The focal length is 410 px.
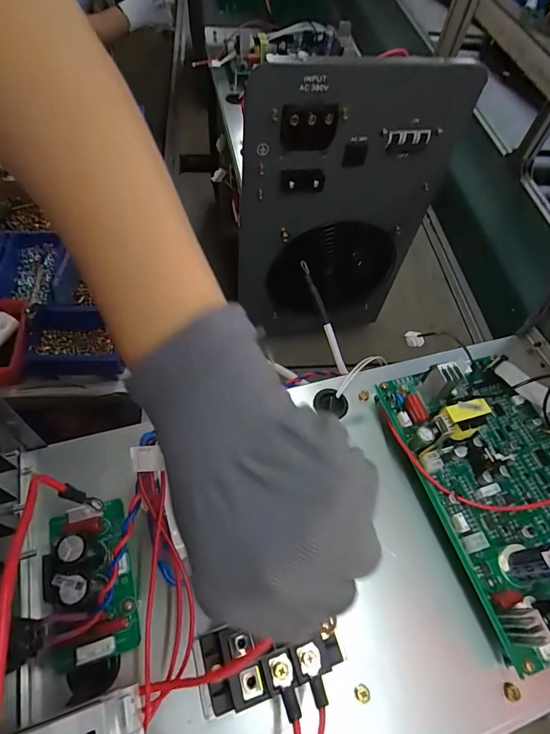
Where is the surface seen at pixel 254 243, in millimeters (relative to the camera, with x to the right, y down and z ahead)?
(-28, -171, 569)

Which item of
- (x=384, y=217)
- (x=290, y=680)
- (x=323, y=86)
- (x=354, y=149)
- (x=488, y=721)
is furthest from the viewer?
(x=384, y=217)

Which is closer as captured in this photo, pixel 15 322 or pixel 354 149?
pixel 354 149

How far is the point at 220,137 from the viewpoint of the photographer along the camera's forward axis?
0.65m

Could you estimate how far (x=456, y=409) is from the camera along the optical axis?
0.994 ft

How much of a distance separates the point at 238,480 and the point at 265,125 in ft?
1.32

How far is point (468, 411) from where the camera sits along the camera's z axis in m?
0.30

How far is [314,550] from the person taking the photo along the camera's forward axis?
140 millimetres

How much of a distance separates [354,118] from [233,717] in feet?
1.73

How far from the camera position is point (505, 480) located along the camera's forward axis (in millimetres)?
307

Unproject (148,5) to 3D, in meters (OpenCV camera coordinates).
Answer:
(-0.312, -0.888, 1.005)

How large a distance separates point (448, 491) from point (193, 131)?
107.5cm

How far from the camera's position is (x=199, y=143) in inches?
41.64

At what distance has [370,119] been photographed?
443 millimetres

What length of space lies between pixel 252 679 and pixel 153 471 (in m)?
0.13

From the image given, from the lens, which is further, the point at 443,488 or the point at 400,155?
the point at 400,155

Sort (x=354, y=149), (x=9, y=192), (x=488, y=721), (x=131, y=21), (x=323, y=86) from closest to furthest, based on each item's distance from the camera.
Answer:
(x=488, y=721) < (x=323, y=86) < (x=354, y=149) < (x=9, y=192) < (x=131, y=21)

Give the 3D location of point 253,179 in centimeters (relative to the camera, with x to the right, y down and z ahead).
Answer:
(-2.5, -21.9, 47.8)

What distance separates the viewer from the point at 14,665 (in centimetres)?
20.3

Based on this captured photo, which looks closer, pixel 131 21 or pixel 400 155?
pixel 400 155

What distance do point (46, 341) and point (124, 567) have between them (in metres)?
0.54

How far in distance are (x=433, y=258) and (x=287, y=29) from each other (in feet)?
1.72

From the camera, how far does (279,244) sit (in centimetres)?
57.4
